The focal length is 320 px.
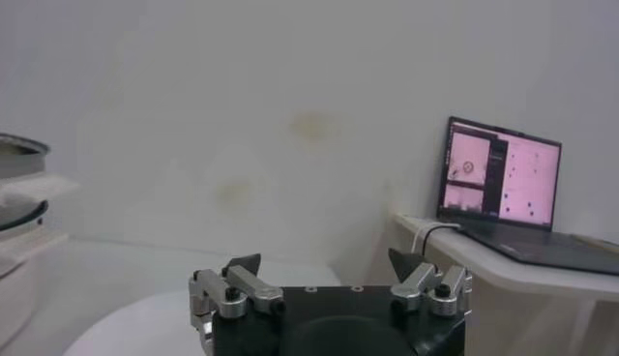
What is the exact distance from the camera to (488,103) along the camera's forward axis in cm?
80.5

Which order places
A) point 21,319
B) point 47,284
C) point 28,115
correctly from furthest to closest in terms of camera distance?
point 28,115, point 47,284, point 21,319

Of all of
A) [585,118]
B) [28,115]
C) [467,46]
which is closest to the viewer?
[28,115]

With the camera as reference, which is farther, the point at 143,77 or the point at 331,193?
the point at 331,193

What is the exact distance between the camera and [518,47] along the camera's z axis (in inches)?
31.63

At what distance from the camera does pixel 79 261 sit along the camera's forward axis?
0.56m

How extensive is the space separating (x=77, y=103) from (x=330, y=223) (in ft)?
1.88

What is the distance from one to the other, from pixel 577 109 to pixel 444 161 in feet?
1.47

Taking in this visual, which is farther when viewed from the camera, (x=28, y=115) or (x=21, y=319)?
(x=28, y=115)

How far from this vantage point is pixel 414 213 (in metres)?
0.80

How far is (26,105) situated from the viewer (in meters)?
0.59

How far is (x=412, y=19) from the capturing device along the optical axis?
2.391 ft

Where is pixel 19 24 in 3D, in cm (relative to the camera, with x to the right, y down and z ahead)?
(-52.9, -28.8, 57.4)

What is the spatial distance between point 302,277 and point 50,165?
0.54 metres

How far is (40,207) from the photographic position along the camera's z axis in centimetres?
37.6

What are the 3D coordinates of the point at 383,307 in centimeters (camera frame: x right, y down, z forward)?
(3.4, 5.9, 15.1)

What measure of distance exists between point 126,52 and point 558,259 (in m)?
0.89

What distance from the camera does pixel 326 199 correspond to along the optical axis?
744 millimetres

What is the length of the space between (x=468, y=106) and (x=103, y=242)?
88.7 centimetres

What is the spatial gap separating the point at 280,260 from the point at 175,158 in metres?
0.32

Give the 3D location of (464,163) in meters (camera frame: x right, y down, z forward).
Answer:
(0.376, -0.049, 0.781)

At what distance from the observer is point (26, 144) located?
41.7 centimetres
